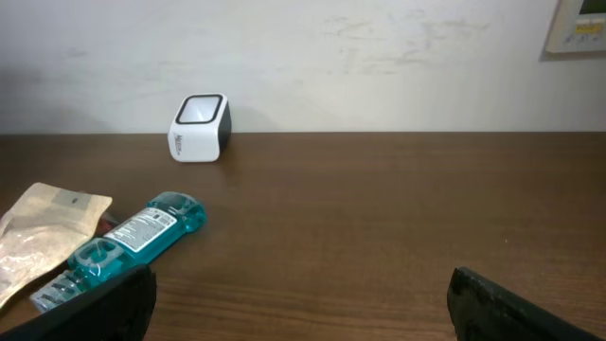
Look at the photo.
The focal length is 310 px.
(1) How far apart sideways are the gripper tips and the blue bottle, and in what direction (m)? Just the number. Use signs: + is right.
Solution: -0.175
(2) I'm aiming for the white label: left or right from here?
Solution: left
(3) Compute the distance along the gripper's forward axis from the finger tips to the white label. [m] Just the number.
Solution: 0.206
(4) How much more must the gripper move forward for its fingers to be level with the blue bottle (m)? Just the number.
Solution: 0.179
